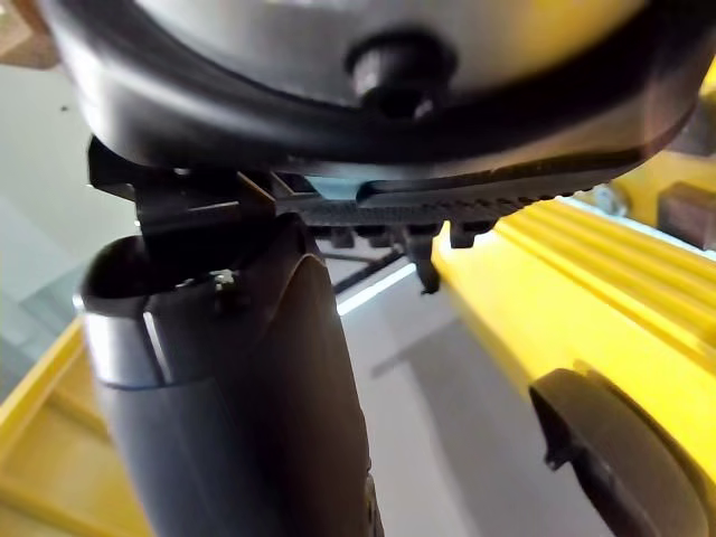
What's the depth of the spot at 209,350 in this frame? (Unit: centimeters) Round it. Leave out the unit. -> 5
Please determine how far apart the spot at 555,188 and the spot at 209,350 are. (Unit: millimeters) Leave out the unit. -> 78
